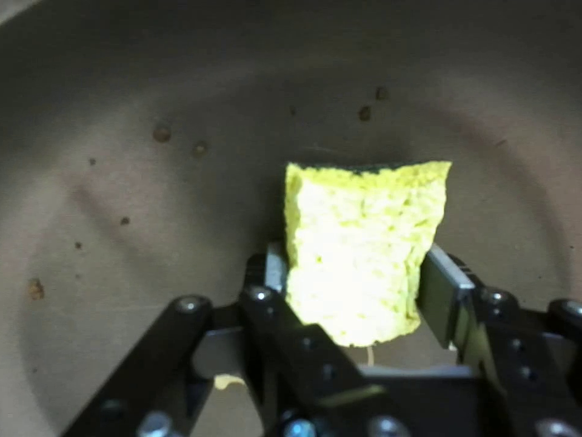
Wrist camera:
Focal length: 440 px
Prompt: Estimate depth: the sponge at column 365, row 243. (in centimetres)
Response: It's about 14.2 centimetres away.

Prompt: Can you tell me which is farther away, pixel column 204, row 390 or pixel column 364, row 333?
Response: Pixel column 364, row 333.

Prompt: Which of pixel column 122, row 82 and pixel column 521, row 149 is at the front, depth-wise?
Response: Pixel column 122, row 82 sits closer.

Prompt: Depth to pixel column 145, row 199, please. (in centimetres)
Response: Roughly 15.3 centimetres from the viewpoint.

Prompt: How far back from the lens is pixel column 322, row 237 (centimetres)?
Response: Pixel column 322, row 237 sits about 13.9 centimetres away.

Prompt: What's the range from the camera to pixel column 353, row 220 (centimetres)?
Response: The camera is 13.9 centimetres from pixel column 353, row 220.

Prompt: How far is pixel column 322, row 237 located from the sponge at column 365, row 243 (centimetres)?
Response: That's roughly 1.4 centimetres.

